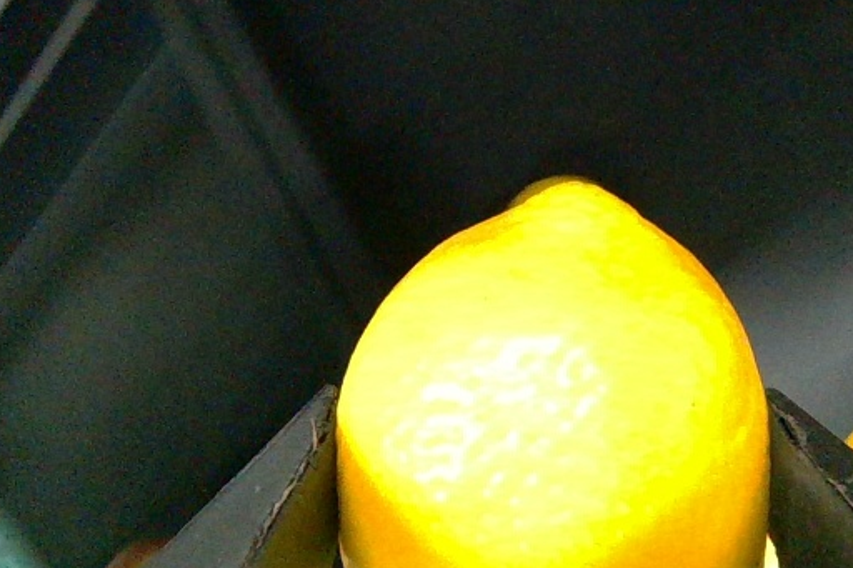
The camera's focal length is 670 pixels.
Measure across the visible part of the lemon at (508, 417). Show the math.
Real size ~ 5.6 cm
Edges: (337, 417), (767, 417)
Size in pixels = 767 - 337 = 430 px
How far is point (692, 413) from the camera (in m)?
0.078
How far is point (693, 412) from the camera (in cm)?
7.9
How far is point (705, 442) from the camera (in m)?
0.078
